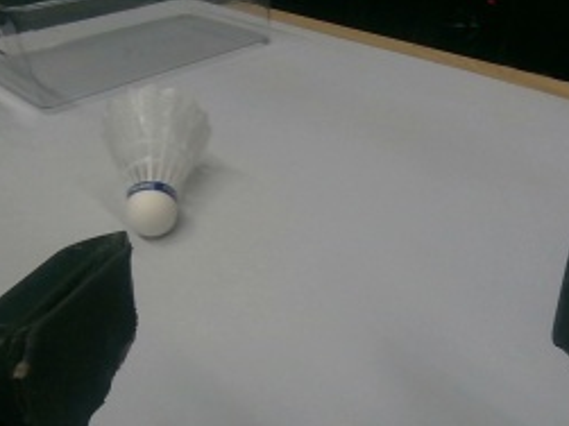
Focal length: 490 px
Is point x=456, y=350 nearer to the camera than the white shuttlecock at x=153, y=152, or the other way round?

point x=456, y=350

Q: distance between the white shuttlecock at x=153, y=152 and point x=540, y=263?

0.209 meters

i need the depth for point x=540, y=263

0.243 meters

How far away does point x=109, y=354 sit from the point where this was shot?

0.081 meters

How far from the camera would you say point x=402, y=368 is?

0.194 meters

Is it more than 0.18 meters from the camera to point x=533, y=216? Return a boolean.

true

